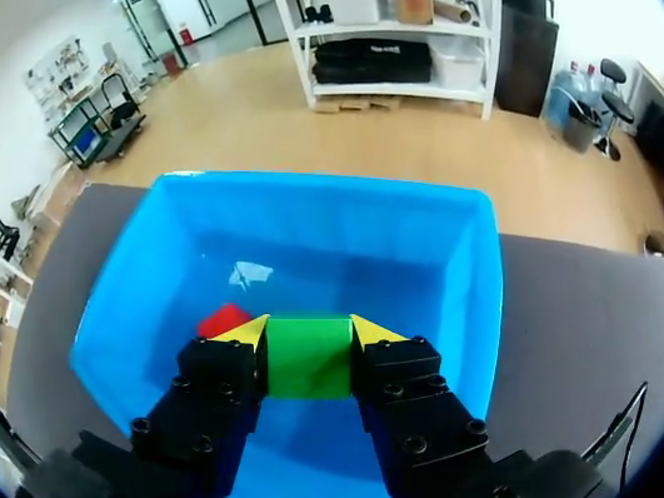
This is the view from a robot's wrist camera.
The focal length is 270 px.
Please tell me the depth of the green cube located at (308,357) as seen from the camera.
It's 9.3 centimeters away.

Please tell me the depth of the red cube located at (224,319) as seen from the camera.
It's 14.7 centimeters away.

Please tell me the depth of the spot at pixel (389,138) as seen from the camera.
It's 126.7 centimeters away.

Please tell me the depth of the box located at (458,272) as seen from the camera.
It's 13.6 centimeters away.

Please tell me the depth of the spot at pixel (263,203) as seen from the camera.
It's 16.1 centimeters away.

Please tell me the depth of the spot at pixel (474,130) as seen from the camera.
It's 119.2 centimeters away.

